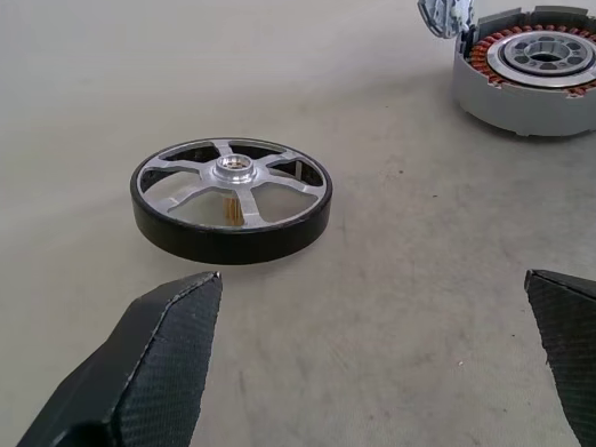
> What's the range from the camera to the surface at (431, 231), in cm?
Close to 18.6 centimeters.
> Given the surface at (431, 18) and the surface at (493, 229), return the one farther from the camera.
The surface at (431, 18) is farther.
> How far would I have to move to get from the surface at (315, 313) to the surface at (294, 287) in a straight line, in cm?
roughly 1.6 centimeters
